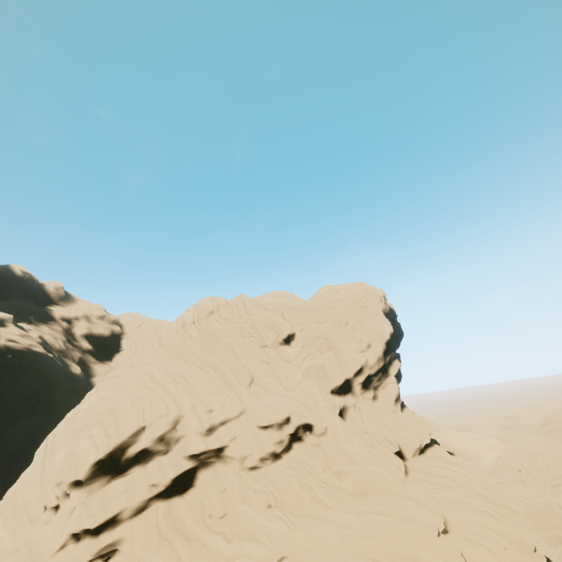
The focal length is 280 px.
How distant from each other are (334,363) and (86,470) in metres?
24.9

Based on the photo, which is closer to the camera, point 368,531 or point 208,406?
point 368,531

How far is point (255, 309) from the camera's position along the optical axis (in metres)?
44.0

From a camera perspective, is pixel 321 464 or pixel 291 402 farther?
pixel 291 402

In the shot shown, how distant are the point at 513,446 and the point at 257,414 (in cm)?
7020

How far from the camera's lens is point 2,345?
172 ft

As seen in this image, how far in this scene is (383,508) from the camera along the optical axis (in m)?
22.3

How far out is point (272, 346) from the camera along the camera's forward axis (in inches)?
1480

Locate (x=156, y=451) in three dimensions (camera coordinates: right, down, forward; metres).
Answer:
(-11.65, 16.01, 26.34)

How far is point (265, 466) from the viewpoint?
27.0 meters

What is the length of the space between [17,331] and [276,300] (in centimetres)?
5550

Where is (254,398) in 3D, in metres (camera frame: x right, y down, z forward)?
(-3.03, 13.25, 31.75)

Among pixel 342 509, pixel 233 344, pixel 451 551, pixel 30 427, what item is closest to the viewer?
pixel 451 551

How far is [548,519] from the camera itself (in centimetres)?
3553

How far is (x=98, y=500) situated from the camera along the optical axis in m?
24.1

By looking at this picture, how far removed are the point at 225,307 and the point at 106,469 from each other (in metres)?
24.3

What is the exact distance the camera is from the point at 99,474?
24812 millimetres

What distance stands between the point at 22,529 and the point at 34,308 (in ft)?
225

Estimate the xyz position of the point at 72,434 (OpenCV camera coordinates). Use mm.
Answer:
(-21141, 15533, 28484)

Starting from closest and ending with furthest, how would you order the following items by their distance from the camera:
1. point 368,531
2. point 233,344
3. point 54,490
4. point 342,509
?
point 368,531 < point 342,509 < point 54,490 < point 233,344

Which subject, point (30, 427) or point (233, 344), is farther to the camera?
point (30, 427)

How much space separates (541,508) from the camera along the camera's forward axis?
119ft

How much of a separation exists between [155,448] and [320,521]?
51.7 feet
